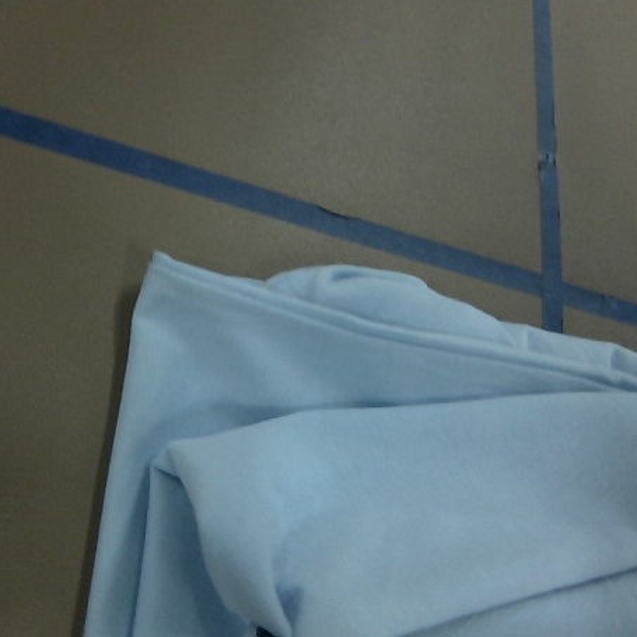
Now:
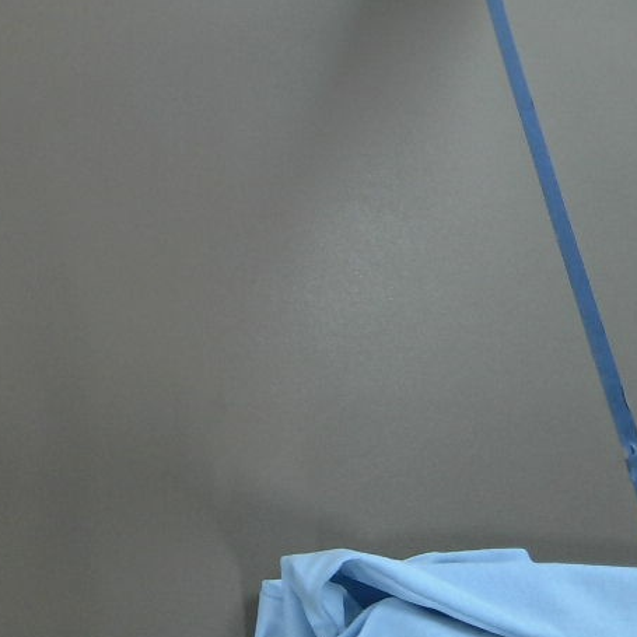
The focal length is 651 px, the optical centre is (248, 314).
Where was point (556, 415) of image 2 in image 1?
[486, 102]
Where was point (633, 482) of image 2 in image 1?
[540, 181]
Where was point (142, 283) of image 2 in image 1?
out of view
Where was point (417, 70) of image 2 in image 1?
out of view
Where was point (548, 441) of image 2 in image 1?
[471, 117]
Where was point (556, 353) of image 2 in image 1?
[502, 57]
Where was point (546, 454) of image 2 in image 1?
[466, 126]
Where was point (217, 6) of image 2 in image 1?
out of view
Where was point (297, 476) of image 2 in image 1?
[221, 40]
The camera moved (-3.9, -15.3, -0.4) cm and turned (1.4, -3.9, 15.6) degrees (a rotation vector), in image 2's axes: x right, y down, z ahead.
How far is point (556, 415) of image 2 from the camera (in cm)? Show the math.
In image 1: (486, 102)
Lens distortion: small
Without the rotation = (486, 102) rotated by (-1.4, 3.9, -15.6) degrees = (469, 51)
Shift in y = 51 - 415 = -364 px
Pixels from centre = 51 - 314 = -263 px
Depth = (focal length * move down - pixels from centre * move ahead) / shift = (651 * (-15.3) - (-263) * (-0.4)) / (-364) = (-9960.3 - 105.2) / (-364) = -10065.5 / (-364) = 27.7 cm
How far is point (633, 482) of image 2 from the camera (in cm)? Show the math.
In image 1: (540, 181)
Lens distortion: small
Without the rotation = (540, 181) rotated by (-1.4, 3.9, -15.6) degrees = (546, 112)
Shift in y = 112 - 482 = -370 px
Pixels from centre = 112 - 314 = -202 px
Depth = (focal length * move down - pixels from centre * move ahead) / shift = (651 * (-15.3) - (-202) * (-0.4)) / (-370) = (-9960.3 - 80.8) / (-370) = -10041.1 / (-370) = 27.1 cm
